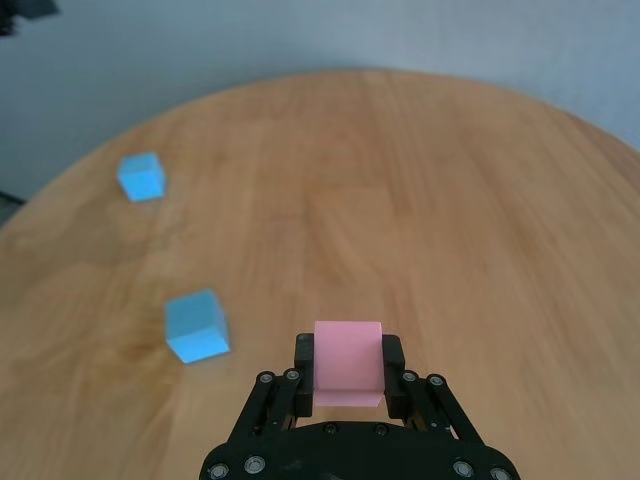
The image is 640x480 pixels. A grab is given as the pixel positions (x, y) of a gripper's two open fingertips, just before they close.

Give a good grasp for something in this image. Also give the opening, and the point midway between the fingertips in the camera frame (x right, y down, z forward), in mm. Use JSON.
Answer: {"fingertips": [[119, 189], [174, 178]], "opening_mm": 54, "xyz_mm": [-166, -56, 378]}

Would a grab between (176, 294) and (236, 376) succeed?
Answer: Yes

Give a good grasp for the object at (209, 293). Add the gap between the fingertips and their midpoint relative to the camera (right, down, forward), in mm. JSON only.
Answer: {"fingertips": [[162, 345], [241, 321]], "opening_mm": 53, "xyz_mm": [-77, 60, 259]}

